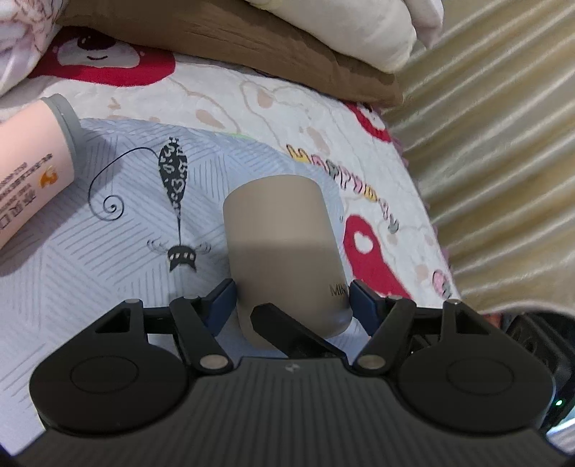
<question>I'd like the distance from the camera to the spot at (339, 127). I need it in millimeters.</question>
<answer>approximately 462 mm</answer>
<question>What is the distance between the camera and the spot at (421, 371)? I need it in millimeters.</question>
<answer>approximately 53 mm</answer>
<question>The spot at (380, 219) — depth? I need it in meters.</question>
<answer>approximately 0.427 m</answer>
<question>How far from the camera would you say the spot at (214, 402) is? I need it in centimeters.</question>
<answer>approximately 4.6 cm</answer>
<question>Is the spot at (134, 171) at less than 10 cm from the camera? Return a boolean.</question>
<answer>false</answer>
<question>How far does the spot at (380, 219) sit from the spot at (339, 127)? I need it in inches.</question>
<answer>approximately 7.1 in</answer>
